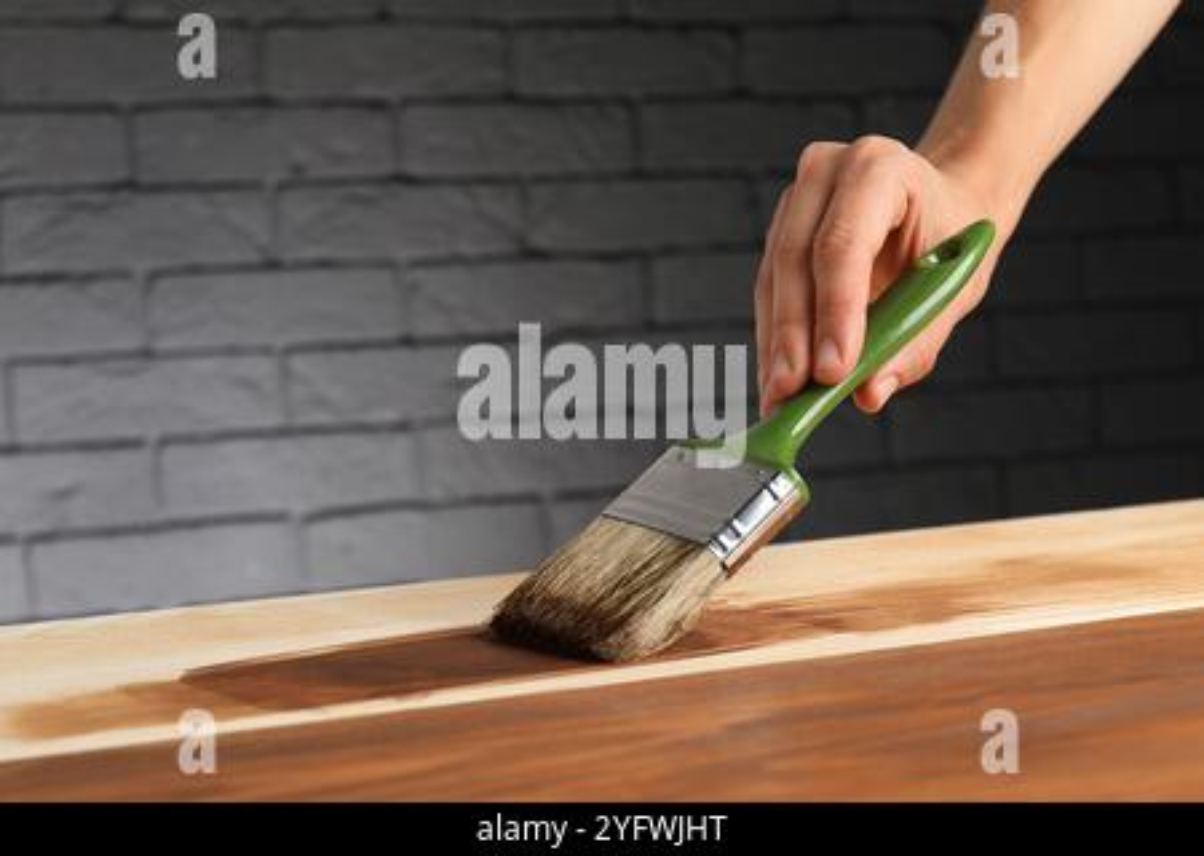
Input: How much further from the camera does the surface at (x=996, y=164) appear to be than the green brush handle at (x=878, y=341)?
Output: ~16.1 cm
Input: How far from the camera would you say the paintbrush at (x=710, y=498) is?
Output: ~97.0 cm
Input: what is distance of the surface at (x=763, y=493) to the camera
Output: ~96.3 cm
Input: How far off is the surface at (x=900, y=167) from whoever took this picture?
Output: ~108.5 cm
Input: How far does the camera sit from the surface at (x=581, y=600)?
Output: ~95.4 cm
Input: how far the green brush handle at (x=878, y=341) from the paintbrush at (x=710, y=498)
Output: ~9.2 cm
